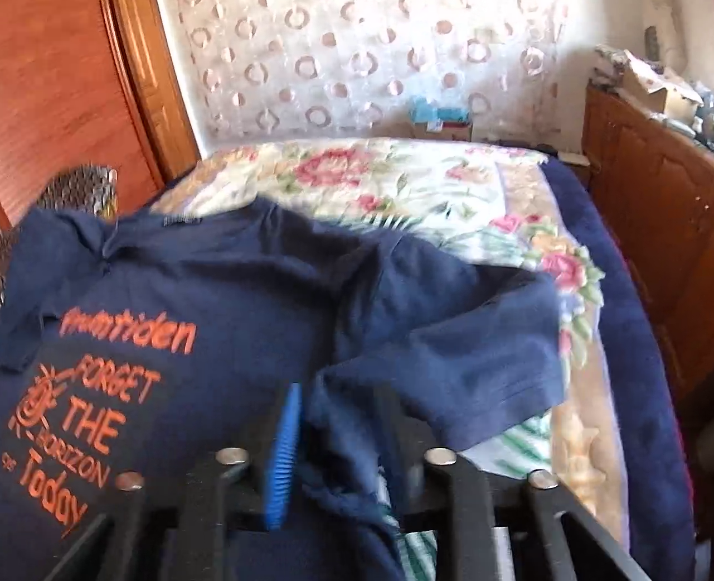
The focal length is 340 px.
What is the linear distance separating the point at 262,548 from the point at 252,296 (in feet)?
0.64

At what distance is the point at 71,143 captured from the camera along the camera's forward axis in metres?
0.74

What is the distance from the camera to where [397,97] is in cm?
170.4

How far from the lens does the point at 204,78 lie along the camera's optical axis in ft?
5.68

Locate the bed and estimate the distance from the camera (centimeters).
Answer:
(449, 186), 96.0 centimeters

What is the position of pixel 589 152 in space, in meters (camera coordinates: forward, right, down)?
(1.488, 1.306, -0.779)

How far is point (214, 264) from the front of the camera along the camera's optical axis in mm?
311

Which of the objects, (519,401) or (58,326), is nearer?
(519,401)

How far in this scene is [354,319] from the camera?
23.6 centimetres

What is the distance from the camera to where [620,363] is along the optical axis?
18.71 inches

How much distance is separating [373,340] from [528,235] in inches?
26.95

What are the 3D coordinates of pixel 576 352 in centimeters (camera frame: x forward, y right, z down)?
(50.7, 38.3, 10.2)

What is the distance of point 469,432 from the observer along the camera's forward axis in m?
0.16

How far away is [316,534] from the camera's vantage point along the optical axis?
0.14 metres

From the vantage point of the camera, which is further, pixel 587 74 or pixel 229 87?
pixel 229 87

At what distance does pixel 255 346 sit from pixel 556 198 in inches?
38.83

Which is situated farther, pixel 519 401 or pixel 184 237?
pixel 184 237

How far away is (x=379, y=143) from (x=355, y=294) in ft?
3.84
